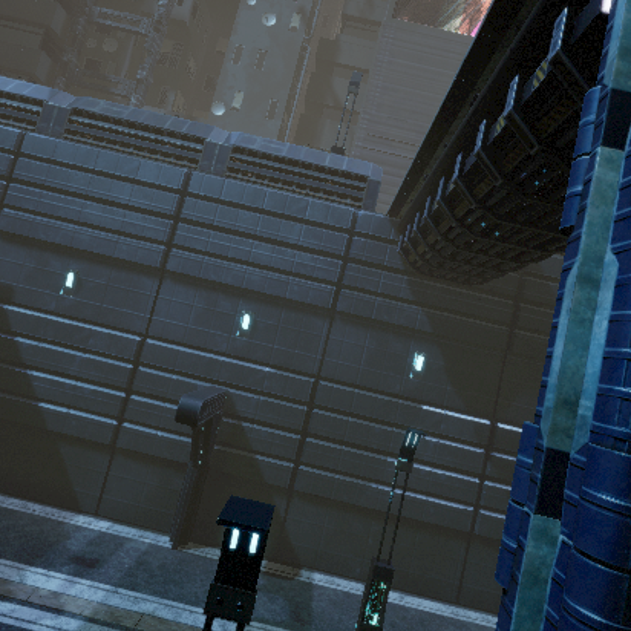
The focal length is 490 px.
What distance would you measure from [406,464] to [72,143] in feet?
50.1

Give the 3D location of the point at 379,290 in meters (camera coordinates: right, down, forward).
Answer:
(2.17, -0.88, 16.59)

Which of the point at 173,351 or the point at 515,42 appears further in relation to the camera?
the point at 173,351

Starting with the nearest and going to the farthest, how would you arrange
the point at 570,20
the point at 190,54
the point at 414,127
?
the point at 570,20 < the point at 414,127 < the point at 190,54

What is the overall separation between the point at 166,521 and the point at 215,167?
12.1 m

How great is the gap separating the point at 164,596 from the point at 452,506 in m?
8.95

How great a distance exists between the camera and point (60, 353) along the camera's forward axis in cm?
1649

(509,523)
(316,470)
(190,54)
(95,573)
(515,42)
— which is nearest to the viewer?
(509,523)

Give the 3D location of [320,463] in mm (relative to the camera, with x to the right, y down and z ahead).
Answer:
(184, 4790, 16200)

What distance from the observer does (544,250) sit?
413 inches

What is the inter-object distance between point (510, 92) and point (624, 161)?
3762 mm

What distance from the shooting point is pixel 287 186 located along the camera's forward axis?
1734 centimetres

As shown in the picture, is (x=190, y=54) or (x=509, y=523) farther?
(x=190, y=54)

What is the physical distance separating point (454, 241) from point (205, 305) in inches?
346

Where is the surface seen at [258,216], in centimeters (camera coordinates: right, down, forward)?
(-197, -343, 1678)

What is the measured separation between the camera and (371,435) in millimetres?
16246

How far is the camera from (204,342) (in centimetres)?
1669

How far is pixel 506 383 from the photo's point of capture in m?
16.6

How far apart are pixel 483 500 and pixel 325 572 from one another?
5.63m

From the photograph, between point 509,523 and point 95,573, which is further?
point 95,573

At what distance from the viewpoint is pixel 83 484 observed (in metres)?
16.4

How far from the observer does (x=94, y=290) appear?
16.8 metres

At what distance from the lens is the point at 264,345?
1668 centimetres
